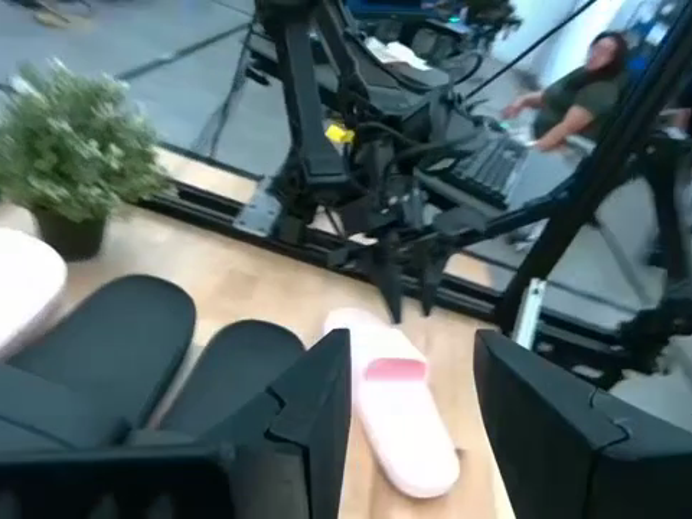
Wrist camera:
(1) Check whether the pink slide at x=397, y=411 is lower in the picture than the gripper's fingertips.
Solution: yes
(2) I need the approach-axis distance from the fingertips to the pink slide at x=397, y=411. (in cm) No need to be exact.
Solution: 33 cm
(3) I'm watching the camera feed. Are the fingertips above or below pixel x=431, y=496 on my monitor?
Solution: above
